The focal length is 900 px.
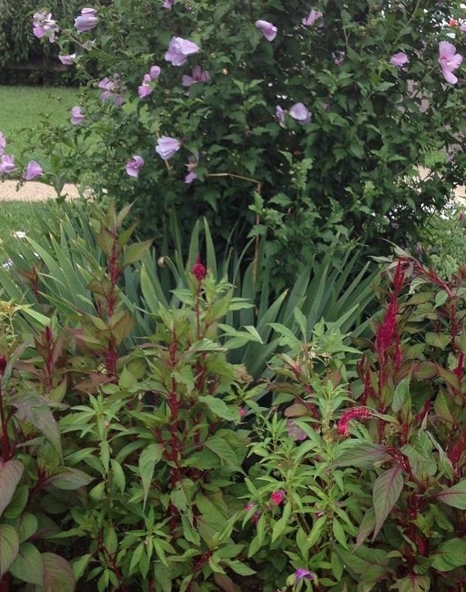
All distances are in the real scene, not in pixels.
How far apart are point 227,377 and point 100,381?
1.01 feet

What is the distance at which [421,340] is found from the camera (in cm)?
309

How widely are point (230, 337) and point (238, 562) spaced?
0.78m

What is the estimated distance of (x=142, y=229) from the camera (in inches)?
140

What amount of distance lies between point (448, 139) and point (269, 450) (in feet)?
5.09

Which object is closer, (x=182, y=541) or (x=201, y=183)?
(x=182, y=541)

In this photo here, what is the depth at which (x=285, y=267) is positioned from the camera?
3.21 m

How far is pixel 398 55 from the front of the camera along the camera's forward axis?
10.1ft

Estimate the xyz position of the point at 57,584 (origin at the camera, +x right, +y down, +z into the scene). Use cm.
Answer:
(-37, 62, 199)

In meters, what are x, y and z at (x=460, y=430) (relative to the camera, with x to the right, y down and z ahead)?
(0.53, 0.31, 2.09)

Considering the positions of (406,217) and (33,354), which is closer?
(33,354)

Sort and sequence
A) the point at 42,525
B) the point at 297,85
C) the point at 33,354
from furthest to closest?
the point at 297,85, the point at 33,354, the point at 42,525

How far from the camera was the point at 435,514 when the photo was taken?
1.98m

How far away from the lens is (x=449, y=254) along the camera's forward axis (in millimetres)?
3726

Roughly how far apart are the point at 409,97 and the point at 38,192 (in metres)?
4.83

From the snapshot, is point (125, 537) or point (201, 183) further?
point (201, 183)

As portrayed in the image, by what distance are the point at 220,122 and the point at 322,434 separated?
4.51 ft

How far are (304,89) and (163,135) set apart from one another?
1.77 feet

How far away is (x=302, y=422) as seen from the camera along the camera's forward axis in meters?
2.20

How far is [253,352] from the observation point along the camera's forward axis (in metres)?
2.81

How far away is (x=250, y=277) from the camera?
314 cm

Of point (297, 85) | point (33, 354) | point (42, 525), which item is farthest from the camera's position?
point (297, 85)

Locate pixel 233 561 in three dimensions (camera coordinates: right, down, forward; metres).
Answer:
(0.00, 0.63, 2.18)
